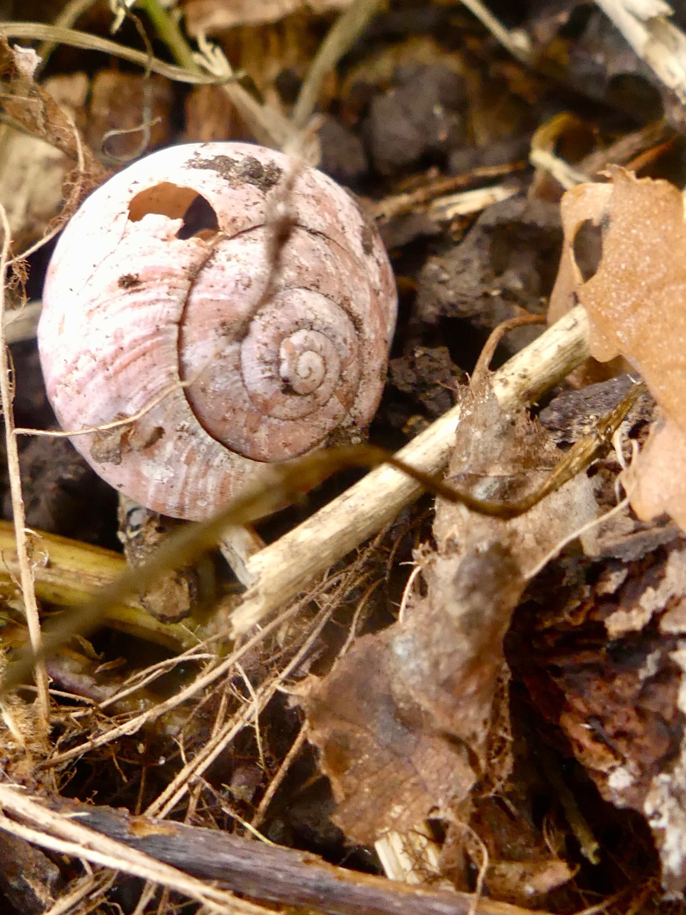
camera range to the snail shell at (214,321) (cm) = 5.1
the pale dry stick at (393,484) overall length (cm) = 2.4
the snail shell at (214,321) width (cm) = 1.9
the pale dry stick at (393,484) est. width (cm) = 0.2
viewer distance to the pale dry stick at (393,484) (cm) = 5.1
